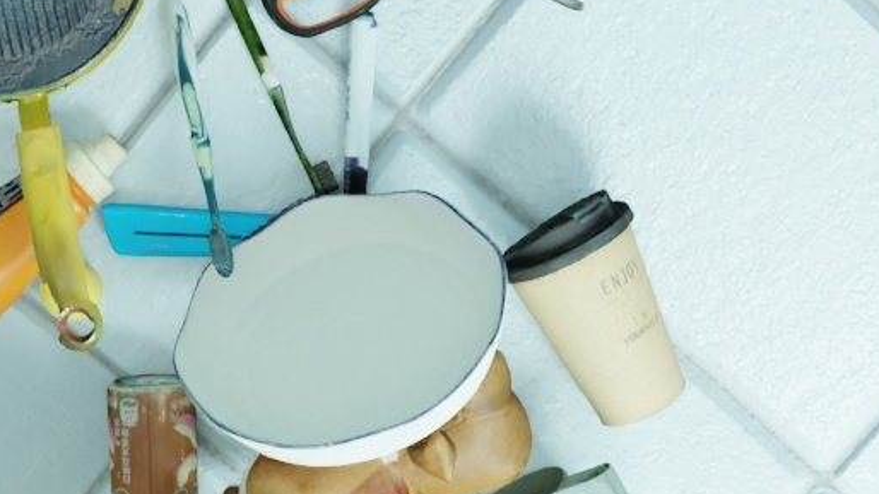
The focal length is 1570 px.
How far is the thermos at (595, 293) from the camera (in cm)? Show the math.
Opposite edges: (551, 217), (672, 402)
True size across the view ≈ 14.1 cm
Size in pixels = √((672 - 551)² + (402 - 217)²) = 221 px
Distance from the camera = focal length · true size / size in pixels = 1570 · 14.1 / 221 = 100.2 cm
